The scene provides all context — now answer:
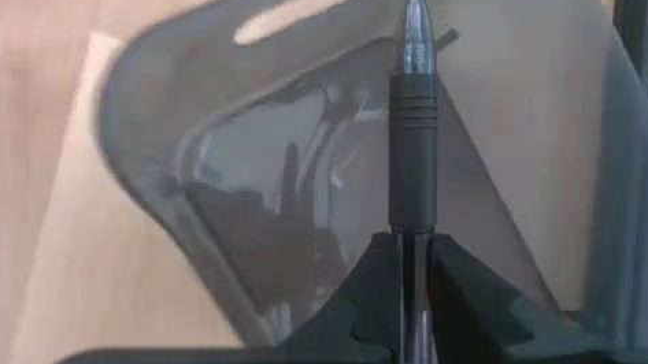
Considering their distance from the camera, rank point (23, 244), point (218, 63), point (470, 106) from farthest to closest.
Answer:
point (470, 106) > point (218, 63) > point (23, 244)

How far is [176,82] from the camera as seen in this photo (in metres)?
0.17

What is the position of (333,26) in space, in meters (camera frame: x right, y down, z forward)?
(0.004, -0.066, 0.189)

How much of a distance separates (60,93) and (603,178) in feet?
0.80

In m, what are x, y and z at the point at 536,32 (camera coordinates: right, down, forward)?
(0.107, -0.076, 0.216)

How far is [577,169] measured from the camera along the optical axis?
0.714ft

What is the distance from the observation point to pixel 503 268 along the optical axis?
0.665ft

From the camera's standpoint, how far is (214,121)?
0.17 meters

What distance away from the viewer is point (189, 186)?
6.70 inches

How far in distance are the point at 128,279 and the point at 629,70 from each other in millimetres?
260

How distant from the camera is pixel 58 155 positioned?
6.28 inches

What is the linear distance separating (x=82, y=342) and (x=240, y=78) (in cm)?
11.0

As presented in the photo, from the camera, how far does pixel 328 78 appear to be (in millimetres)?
186

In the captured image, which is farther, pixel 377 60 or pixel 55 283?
pixel 377 60

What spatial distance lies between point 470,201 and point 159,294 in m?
0.14

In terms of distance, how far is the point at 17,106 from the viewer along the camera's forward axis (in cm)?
15.7

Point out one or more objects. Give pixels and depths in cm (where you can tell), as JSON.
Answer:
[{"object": "dark grey translucent plastic bin", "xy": [266, 144], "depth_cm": 17.7}, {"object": "clear barrel", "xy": [414, 118]}]

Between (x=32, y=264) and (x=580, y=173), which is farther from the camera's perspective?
(x=580, y=173)
